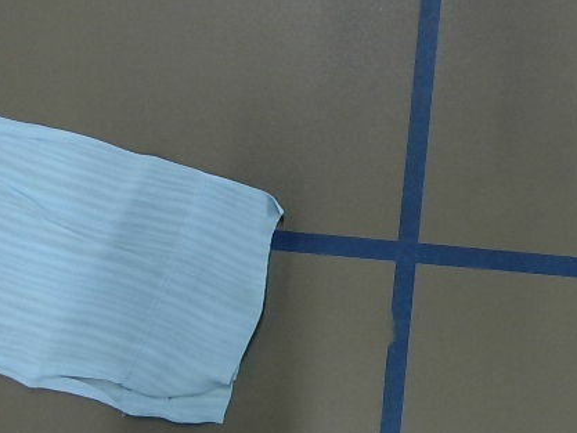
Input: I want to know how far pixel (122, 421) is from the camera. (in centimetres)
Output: Somewhere near 32.2 cm.
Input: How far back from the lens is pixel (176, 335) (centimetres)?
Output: About 31.6 cm.
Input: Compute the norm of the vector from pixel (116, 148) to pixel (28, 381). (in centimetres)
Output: About 12.2 cm, straight-line.
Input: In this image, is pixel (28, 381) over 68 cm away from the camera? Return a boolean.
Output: False
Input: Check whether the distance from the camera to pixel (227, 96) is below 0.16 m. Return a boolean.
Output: False
